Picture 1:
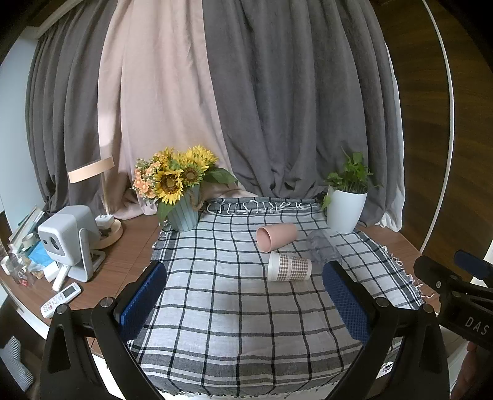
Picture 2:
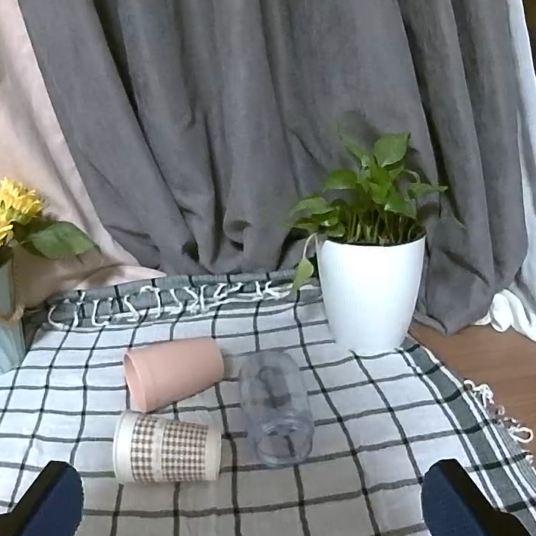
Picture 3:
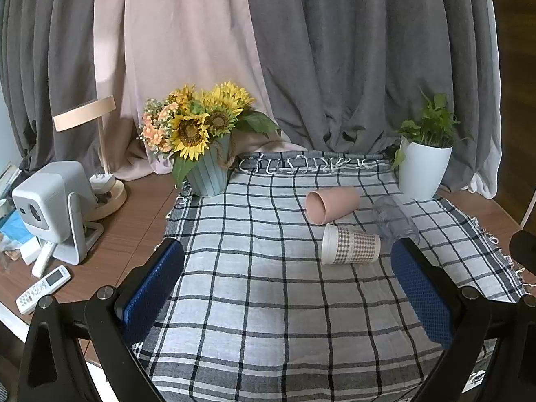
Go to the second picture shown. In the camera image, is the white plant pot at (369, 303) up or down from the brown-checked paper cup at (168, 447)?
Up.
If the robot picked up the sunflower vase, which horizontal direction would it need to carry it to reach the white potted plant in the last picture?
Right.
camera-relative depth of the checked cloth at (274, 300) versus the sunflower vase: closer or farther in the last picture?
Closer.
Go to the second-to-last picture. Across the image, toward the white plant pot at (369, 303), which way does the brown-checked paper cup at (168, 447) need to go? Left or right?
Right.
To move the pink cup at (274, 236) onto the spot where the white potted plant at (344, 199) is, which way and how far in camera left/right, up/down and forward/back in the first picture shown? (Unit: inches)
9.2in to the right, 4.1in up, 1.4in forward.
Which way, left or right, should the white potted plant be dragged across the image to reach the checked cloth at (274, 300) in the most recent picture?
Left.
